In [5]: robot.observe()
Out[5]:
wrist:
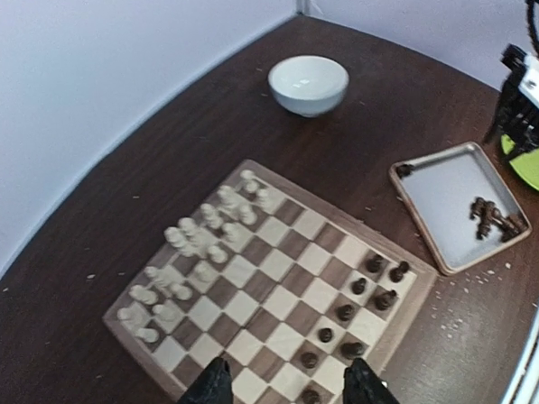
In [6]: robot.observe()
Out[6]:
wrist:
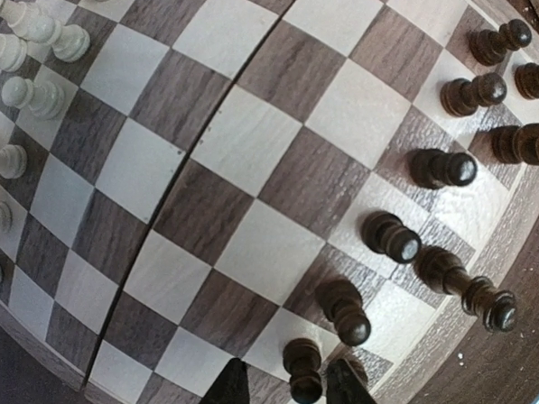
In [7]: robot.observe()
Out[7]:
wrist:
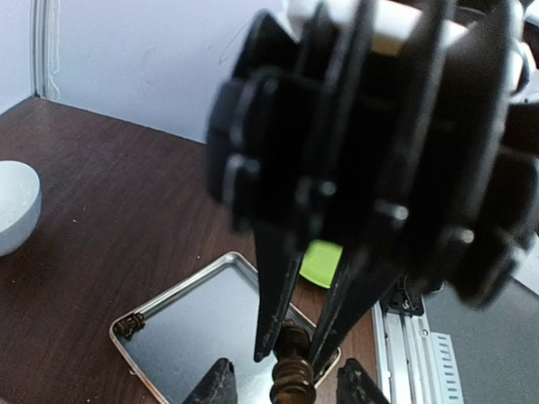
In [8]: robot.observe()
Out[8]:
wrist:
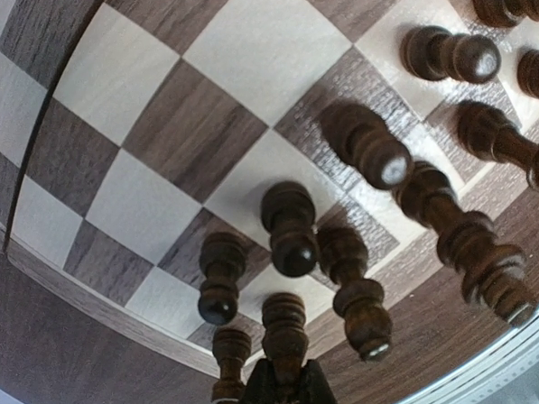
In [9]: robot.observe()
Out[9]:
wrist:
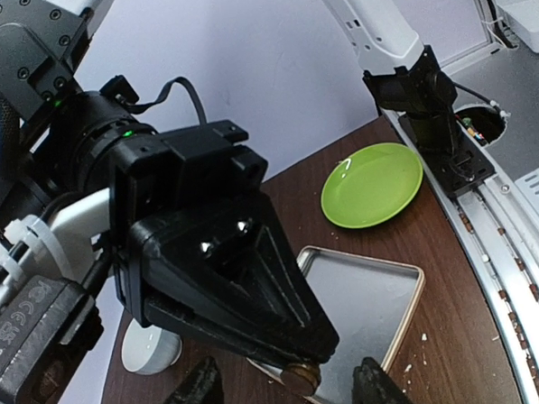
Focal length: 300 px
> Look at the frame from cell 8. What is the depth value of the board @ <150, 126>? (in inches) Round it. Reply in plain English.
Depth: 3 in.
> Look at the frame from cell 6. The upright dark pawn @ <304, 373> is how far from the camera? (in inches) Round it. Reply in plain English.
It's 4 in away.
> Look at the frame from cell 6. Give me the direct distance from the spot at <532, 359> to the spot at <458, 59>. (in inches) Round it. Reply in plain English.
Straight line: 8 in.
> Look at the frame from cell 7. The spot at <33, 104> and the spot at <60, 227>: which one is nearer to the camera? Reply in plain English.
The spot at <60, 227>, I think.
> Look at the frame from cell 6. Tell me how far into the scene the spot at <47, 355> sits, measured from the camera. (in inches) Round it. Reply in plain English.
5 in or so.
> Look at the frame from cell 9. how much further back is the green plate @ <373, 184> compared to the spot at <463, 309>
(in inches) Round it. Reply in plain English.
Close to 7 in.
